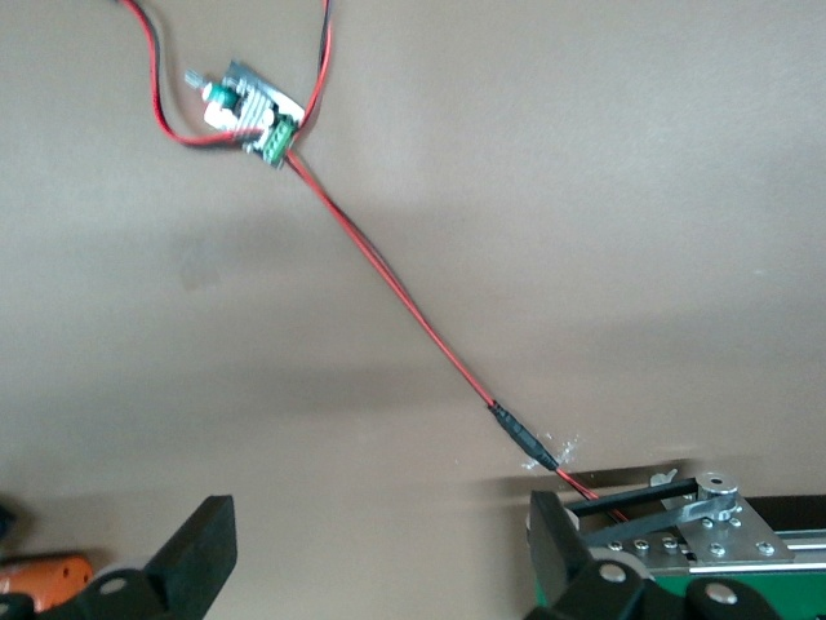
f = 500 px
- The gripper needs to line up with the small controller board at (252, 109); what side-to-side move does that take?
Options: right 80 millimetres | left 80 millimetres
- left 80 millimetres
- How far ahead, along the approach direction, is the small controller board at (252, 109) from the gripper fingers?
Options: 58 millimetres | 260 millimetres | 122 millimetres | 551 millimetres
- 122 millimetres
- Give the vertical distance between the gripper's pointing direction and the small controller board at (252, 109) in the hand-mounted camera view.
Options: up 165 millimetres | down 165 millimetres
- up 165 millimetres
